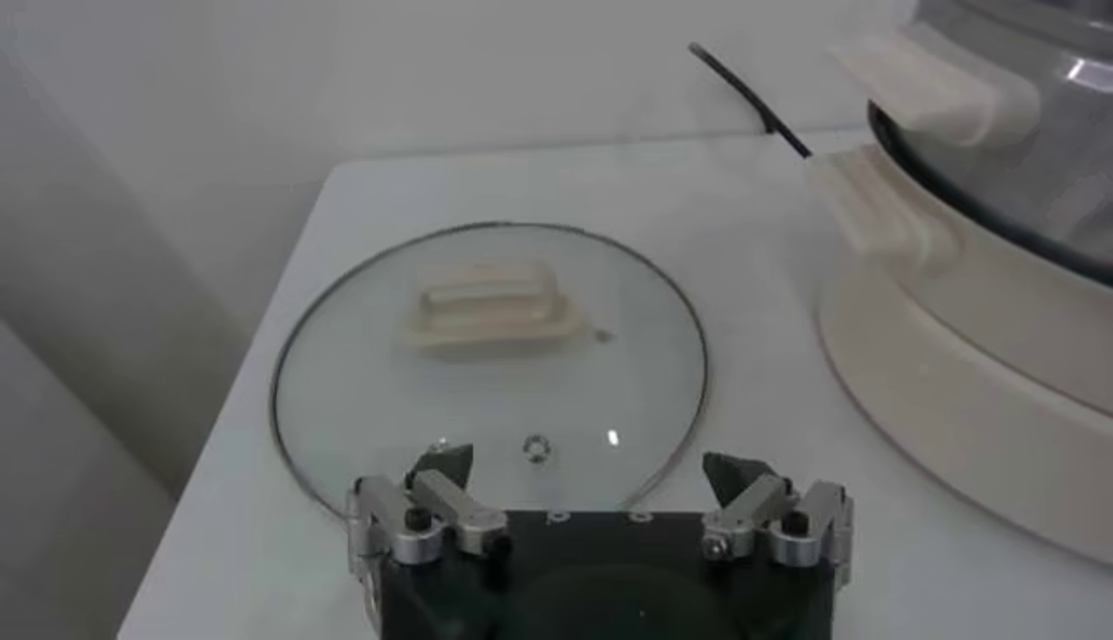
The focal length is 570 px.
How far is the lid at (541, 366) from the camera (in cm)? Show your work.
True size ≈ 27.9 cm
Edges: (278, 371), (707, 363)
Size in pixels = √((707 - 278)² + (371 - 363)²) = 429 px
Depth = focal length · true size / size in pixels = 570 · 27.9 / 429 = 37.1 cm
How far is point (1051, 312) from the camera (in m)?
0.22
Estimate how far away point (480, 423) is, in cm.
34.1
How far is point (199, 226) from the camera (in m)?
0.61
